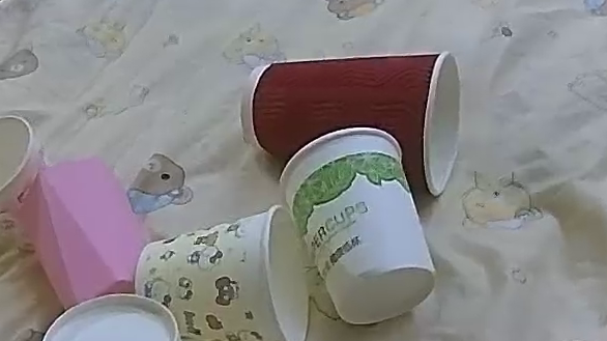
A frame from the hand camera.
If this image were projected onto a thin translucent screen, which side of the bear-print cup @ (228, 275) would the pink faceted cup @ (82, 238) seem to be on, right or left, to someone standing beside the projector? Left
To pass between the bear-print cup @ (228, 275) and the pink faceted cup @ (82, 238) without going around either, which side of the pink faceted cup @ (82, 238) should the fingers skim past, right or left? Right
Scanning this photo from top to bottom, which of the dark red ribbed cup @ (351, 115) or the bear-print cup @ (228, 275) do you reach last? The bear-print cup
